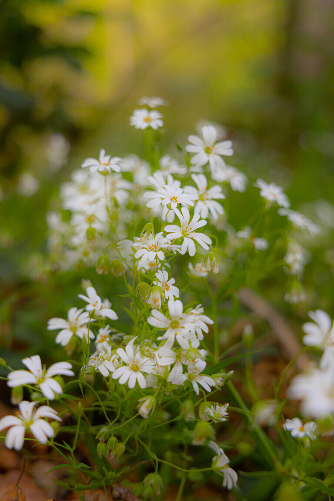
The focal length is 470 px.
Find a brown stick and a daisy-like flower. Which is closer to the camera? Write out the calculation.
Brown stick: at (275, 324), depth ~ 28.1 cm
Daisy-like flower: at (40, 376), depth ~ 17.4 cm
Depths: 17.4 < 28.1
Answer: daisy-like flower
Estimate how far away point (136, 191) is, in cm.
24.4
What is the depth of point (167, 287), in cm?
18.1
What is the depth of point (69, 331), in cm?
19.1
